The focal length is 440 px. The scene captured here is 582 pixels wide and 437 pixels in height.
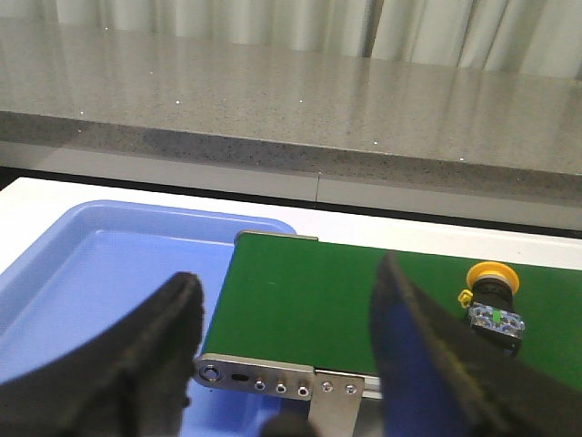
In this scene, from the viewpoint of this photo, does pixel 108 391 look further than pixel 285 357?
No

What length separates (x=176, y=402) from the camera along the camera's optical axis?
0.097 meters

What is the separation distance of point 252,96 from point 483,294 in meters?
0.502

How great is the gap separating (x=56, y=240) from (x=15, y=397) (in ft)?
1.473

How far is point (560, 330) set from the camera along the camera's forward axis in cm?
34.9

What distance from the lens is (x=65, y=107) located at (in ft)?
1.994

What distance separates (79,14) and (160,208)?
78.2cm

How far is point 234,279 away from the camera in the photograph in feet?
1.221

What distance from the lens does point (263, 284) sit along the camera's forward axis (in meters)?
0.370

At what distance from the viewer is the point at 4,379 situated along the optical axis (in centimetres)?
34.6

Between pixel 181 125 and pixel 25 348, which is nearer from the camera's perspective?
pixel 25 348

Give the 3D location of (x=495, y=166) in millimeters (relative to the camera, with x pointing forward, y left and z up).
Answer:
(567, -257, 41)

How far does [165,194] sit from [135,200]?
41 mm

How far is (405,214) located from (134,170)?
1.235ft

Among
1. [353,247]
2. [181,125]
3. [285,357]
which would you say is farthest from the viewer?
[181,125]

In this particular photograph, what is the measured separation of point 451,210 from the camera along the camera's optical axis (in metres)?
0.604

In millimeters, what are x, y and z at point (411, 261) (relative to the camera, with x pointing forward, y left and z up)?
(411, -110, -58)

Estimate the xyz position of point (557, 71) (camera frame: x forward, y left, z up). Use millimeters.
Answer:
(1091, -646, 307)

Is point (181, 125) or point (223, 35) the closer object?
point (181, 125)

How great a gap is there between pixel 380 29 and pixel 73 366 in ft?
3.632

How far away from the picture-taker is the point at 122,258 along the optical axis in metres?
0.486

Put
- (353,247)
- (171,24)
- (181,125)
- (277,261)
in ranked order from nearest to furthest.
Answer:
(277,261) < (353,247) < (181,125) < (171,24)

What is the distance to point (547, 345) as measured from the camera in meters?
0.334
